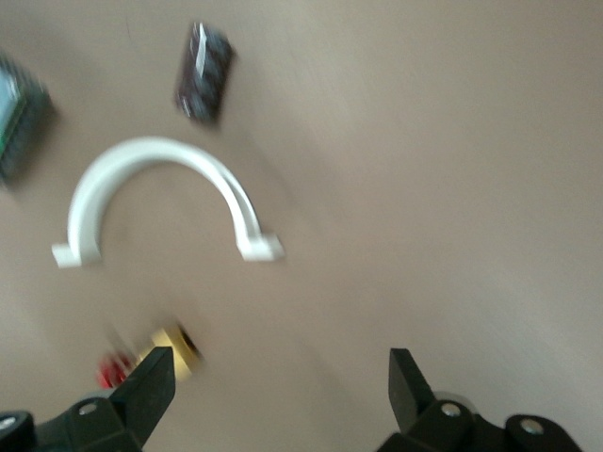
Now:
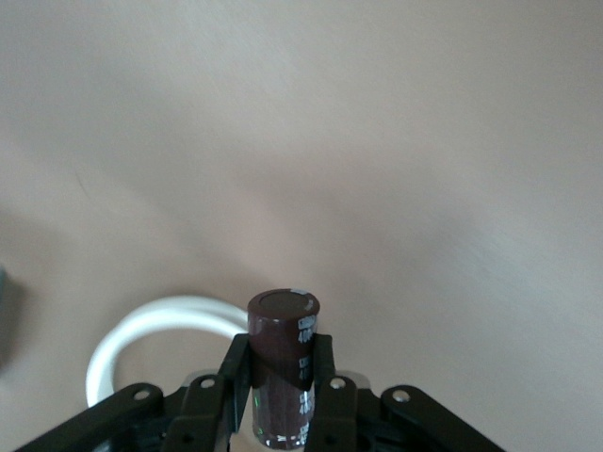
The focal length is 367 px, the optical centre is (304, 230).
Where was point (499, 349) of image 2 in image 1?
[471, 275]
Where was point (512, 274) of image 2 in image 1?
[496, 189]
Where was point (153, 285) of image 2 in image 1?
[157, 130]
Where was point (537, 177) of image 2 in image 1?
[536, 87]
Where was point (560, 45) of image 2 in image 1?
out of view
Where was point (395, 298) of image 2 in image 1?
[371, 189]
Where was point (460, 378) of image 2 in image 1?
[423, 298]
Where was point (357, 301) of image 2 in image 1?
[334, 185]
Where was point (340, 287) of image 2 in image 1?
[321, 166]
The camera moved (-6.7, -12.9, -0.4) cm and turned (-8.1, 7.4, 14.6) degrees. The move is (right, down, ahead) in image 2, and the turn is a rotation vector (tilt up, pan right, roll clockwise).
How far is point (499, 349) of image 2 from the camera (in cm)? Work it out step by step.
In image 1: (471, 275)
Lens distortion: small
With the camera's turn undone = (471, 275) rotated by (8.1, -7.4, -14.6) degrees = (416, 187)
Parallax in y = 187 - 349 = -162 px
Pixels from centre = 187 - 230 = -43 px
Depth = (focal length * move down - pixels from centre * move ahead) / parallax = (367 * (-12.9) - (-43) * (-0.4)) / (-162) = (-4734.3 - 17.2) / (-162) = -4751.5 / (-162) = 29.3 cm
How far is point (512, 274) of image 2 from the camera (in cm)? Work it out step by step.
In image 1: (496, 189)
Lens distortion: small
With the camera's turn undone = (496, 189) rotated by (8.1, -7.4, -14.6) degrees = (423, 99)
Parallax in y = 99 - 274 = -175 px
Pixels from centre = 99 - 230 = -131 px
Depth = (focal length * move down - pixels from centre * move ahead) / parallax = (367 * (-12.9) - (-131) * (-0.4)) / (-175) = (-4734.3 - 52.4) / (-175) = -4786.7 / (-175) = 27.4 cm
